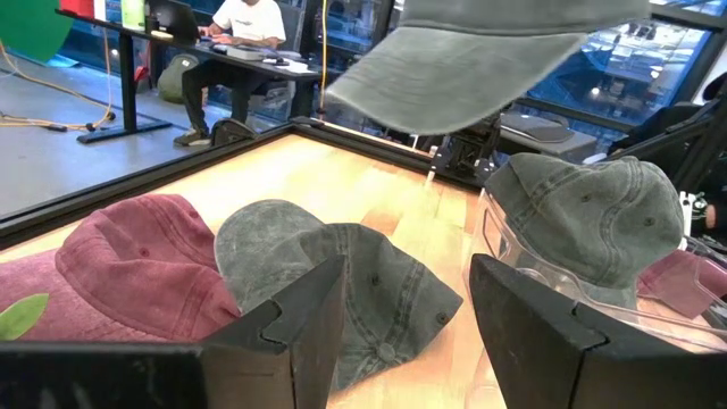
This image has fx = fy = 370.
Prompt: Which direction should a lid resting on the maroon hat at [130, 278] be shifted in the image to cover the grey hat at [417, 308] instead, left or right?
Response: right

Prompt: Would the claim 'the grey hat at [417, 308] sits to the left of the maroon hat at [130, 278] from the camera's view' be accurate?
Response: no

